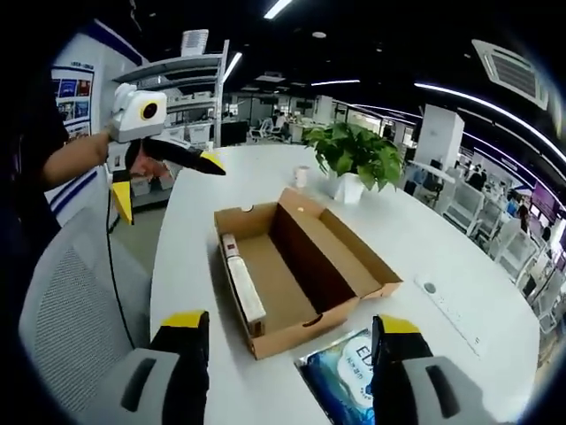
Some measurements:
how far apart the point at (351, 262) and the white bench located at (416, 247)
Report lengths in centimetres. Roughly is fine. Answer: ~28 centimetres
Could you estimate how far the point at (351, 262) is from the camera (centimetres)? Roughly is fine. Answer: ~40 centimetres
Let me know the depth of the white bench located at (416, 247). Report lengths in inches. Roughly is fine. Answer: ~20 inches
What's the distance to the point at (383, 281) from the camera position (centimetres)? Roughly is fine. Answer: ~35 centimetres
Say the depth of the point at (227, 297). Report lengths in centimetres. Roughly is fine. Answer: ~31 centimetres
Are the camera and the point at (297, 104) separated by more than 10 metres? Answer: no
